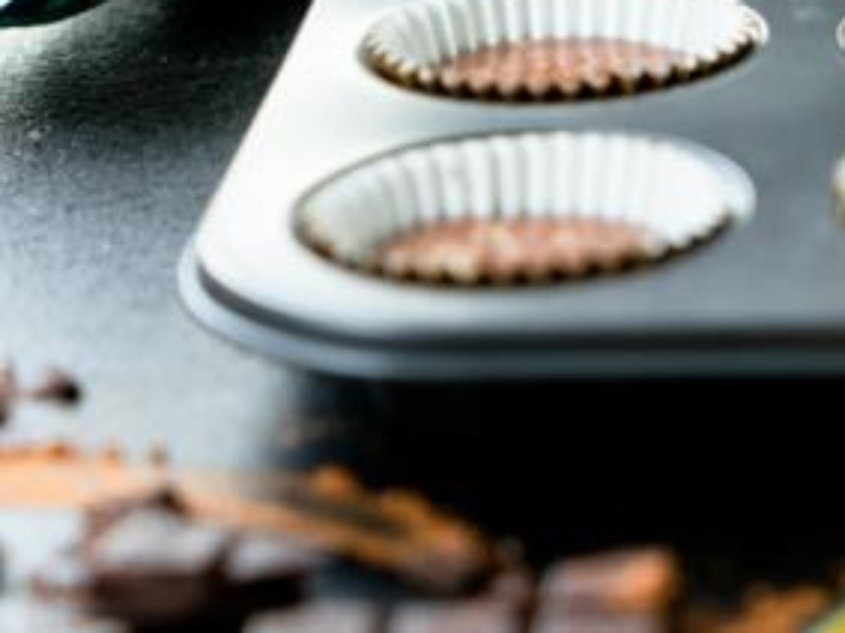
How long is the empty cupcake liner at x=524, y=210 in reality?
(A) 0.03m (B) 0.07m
(B) 0.07m
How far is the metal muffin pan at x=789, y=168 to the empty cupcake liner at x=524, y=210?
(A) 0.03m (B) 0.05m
(B) 0.05m
